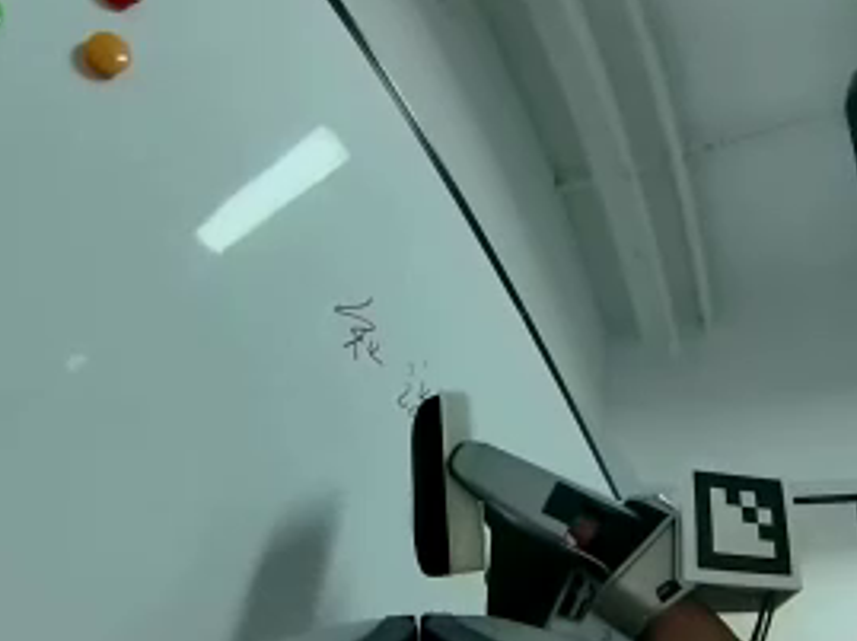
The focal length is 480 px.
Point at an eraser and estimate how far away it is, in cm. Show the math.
Position in the image: (438, 483)
Edge pixels: (437, 397), (453, 575)
Apparent size = √((453 - 437)² + (575 - 397)²) = 179 px
Real size ≈ 10.6 cm
Distance = focal length · real size / apparent size = 480 · 10.6 / 179 = 28.4 cm
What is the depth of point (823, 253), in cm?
201.8
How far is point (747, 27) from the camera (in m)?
1.43
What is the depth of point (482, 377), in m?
0.54
